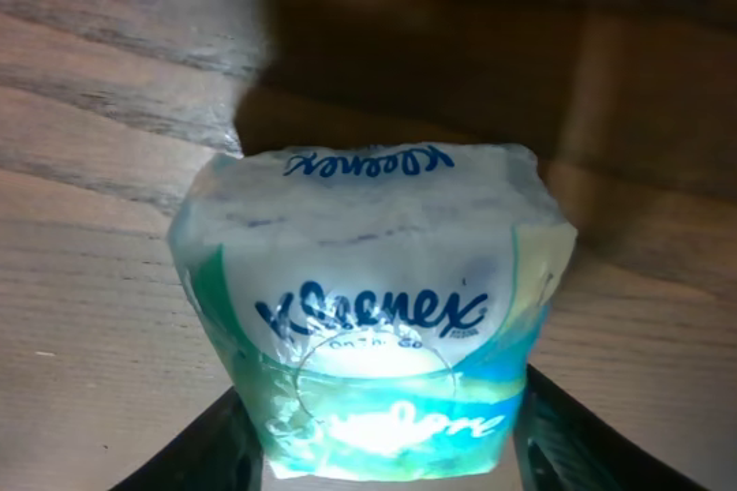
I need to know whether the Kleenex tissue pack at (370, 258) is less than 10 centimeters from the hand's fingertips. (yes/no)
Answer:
Yes.
